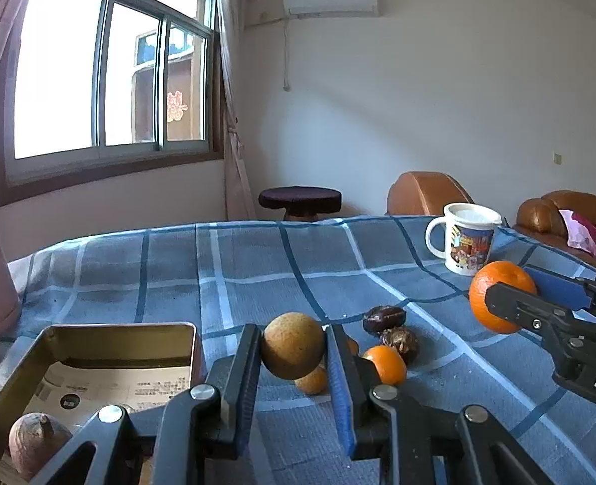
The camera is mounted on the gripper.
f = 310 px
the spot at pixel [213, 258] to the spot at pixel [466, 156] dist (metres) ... 2.54
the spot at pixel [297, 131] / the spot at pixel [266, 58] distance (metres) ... 0.74
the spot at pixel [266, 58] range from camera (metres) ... 2.39
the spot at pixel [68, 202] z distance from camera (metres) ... 1.03
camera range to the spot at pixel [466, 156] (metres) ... 2.27
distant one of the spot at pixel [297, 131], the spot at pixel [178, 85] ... spot at pixel [297, 131]
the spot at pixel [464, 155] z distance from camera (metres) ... 2.28
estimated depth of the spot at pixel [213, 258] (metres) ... 0.42
